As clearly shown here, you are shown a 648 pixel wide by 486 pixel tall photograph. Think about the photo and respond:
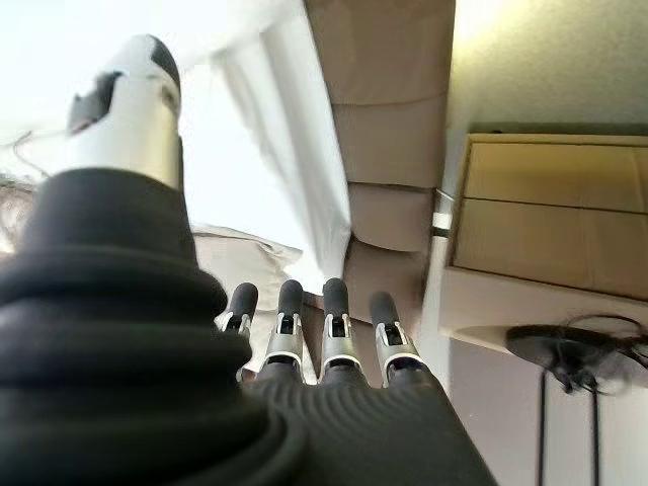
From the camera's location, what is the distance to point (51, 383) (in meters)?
0.043

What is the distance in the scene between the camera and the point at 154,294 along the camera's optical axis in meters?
0.057

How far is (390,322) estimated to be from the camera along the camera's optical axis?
0.111m

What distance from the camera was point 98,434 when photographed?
0.041m

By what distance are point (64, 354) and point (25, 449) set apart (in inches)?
0.47

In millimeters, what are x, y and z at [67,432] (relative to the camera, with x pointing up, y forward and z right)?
(-25, 40, -31)

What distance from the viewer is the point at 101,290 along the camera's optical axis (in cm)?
5.1

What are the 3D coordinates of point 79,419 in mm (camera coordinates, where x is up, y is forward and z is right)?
(-24, 42, -30)

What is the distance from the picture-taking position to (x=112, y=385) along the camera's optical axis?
4.6 centimetres

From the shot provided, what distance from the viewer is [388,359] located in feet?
0.298

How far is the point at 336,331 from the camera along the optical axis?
0.362ft

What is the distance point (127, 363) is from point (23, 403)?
13 millimetres

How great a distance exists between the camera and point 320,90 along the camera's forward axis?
16.08 inches

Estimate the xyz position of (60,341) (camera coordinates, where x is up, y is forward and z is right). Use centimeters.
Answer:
(-1.4, 4.4, -3.5)
